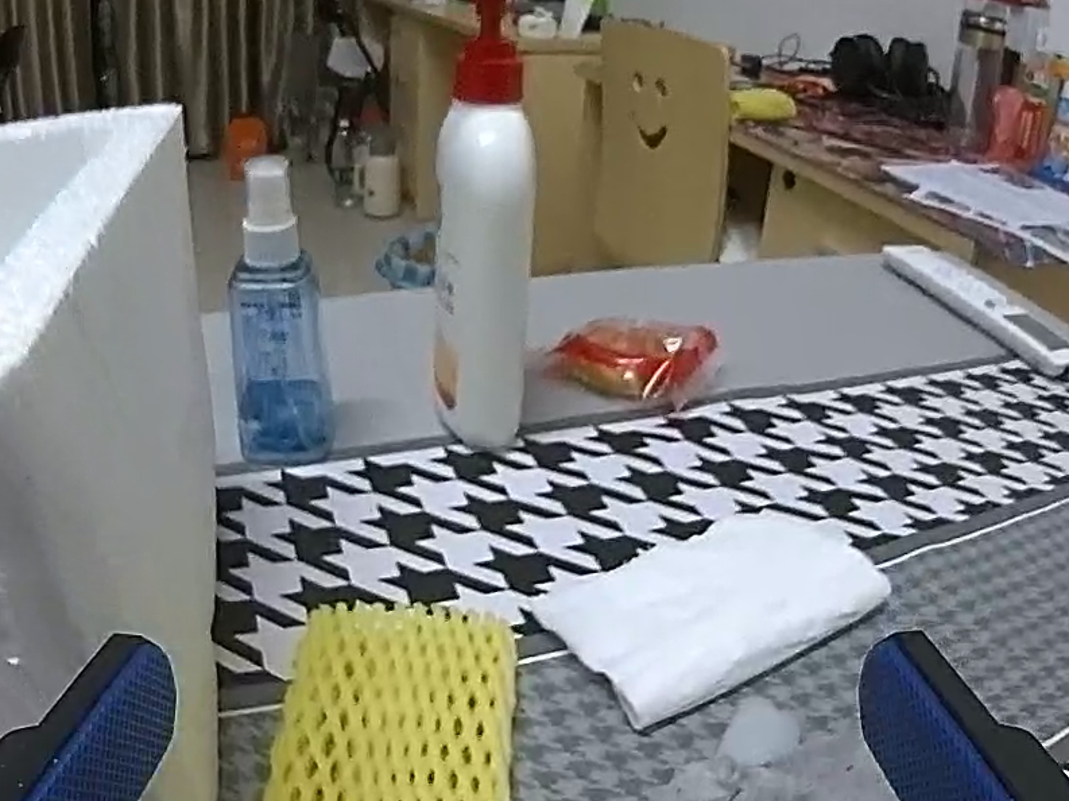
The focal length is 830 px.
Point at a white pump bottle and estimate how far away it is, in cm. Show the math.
Position in the image: (485, 269)
Endpoints: (438, 207), (534, 210)
Apparent size = sqrt((534 - 438)^2 + (210 - 207)^2) = 96 px
True size: about 3.8 cm
Depth = focal length * true size / apparent size = 830 * 3.8 / 96 = 32.9 cm
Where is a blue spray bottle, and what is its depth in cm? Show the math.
Position in the image: (281, 322)
Endpoints: (228, 312), (320, 305)
Apparent size = sqrt((320 - 228)^2 + (312 - 305)^2) = 92 px
True size: about 3.8 cm
Depth = focal length * true size / apparent size = 830 * 3.8 / 92 = 34.3 cm
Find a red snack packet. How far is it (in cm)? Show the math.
Position in the image: (638, 359)
Endpoints: (547, 355), (709, 367)
Apparent size = sqrt((709 - 547)^2 + (367 - 355)^2) = 162 px
True size: about 8.1 cm
Depth = focal length * true size / apparent size = 830 * 8.1 / 162 = 41.5 cm
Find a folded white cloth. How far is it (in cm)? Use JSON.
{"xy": [712, 612], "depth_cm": 26.9}
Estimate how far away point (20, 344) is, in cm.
10.3
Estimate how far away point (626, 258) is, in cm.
139.5
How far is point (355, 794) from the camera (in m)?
0.202
